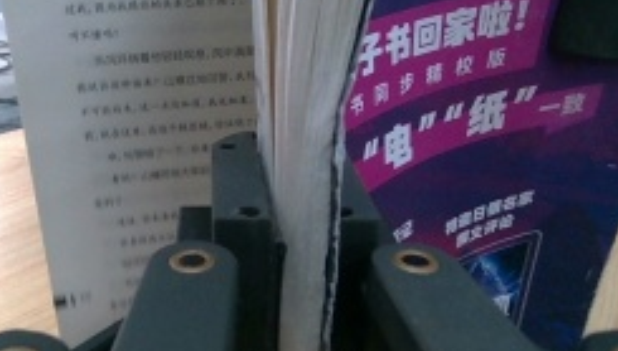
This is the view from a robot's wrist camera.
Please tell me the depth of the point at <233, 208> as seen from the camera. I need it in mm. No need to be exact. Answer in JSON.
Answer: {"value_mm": 82}
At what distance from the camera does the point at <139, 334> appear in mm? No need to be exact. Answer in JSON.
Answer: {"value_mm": 58}
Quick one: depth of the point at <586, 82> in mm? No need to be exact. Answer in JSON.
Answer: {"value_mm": 173}
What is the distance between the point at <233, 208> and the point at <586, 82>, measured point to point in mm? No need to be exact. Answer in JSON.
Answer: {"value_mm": 133}
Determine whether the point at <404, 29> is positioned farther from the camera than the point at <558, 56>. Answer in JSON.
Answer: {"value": false}
